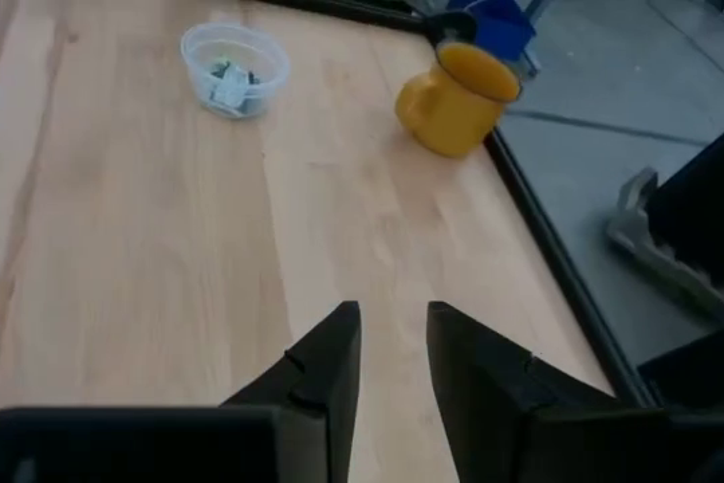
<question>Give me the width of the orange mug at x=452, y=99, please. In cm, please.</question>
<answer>Edge to edge, the orange mug at x=452, y=99 spans 13 centimetres.</answer>
